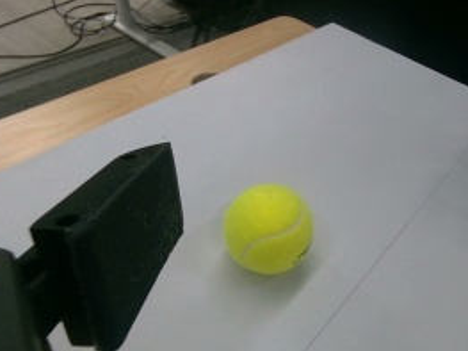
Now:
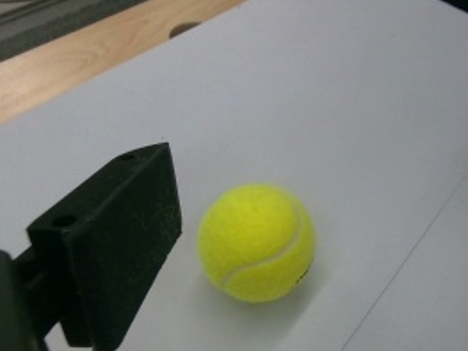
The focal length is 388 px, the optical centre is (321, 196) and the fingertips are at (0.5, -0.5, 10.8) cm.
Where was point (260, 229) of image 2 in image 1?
[273, 211]
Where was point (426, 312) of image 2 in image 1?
[401, 290]
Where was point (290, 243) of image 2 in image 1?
[296, 223]
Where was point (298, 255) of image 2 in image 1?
[301, 233]
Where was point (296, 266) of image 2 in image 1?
[299, 242]
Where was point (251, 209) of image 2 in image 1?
[267, 197]
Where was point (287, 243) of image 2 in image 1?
[293, 223]
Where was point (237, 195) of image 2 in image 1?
[256, 188]
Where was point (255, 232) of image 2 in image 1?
[269, 213]
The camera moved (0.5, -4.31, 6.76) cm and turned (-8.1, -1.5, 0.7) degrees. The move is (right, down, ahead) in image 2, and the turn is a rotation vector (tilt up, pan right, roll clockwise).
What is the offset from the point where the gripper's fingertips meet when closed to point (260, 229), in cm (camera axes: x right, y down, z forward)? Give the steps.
In image 1: (273, 211)
Lens distortion: small
Without the rotation = (273, 211) rotated by (8.1, 1.5, -0.7) degrees = (283, 157)
Shift in y = 157 − 229 = -72 px
Pixels from centre = 157 − 196 = -39 px
Depth = (focal length × move down − pixels from centre × move ahead) ÷ shift = (388 × (-4.31) − (-39) × 6.76) ÷ (-72) = (-1672.28 − (-263.64)) ÷ (-72) = -1408.64 ÷ (-72) = 19.6 cm
Right of the camera = (x − centre x) × depth ÷ focal length = (260 − 321) × 19.6 ÷ 388 = -3.1 cm
Down from the camera = (y − centre y) × depth ÷ focal length = (229 − 196) × 19.6 ÷ 388 = 1.7 cm
Offset = (right, down, depth) − fingertips = (-3.1, 1.7, 19.6) − (0.5, -0.5, 10.8) = (-3.6, 2.2, 8.8) cm
If I closed now, would that point be between the fingertips? no
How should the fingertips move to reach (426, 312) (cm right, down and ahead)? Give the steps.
In image 1: (401, 290)
Lens distortion: small
Without the rotation = (401, 290) rotated by (8.1, 1.5, -0.7) degrees = (410, 233)
Shift in y = 233 − 312 = -79 px
Pixels from centre = 233 − 196 = 37 px
Depth = (focal length × move down − pixels from centre × move ahead) ÷ shift = (388 × (-4.31) − 37 × 6.76) ÷ (-79) = (-1672.28 − 250.12) ÷ (-79) = -1922.4 ÷ (-79) = 24.3 cm
Right of the camera = (x − centre x) × depth ÷ focal length = (426 − 321) × 24.3 ÷ 388 = 6.6 cm
Down from the camera = (y − centre y) × depth ÷ focal length = (312 − 196) × 24.3 ÷ 388 = 7.3 cm
Offset = (right, down, depth) − fingertips = (6.6, 7.3, 24.3) − (0.5, -0.5, 10.8) = (6.1, 7.8, 13.5) cm
If I closed now, would that point be between the fingertips? no
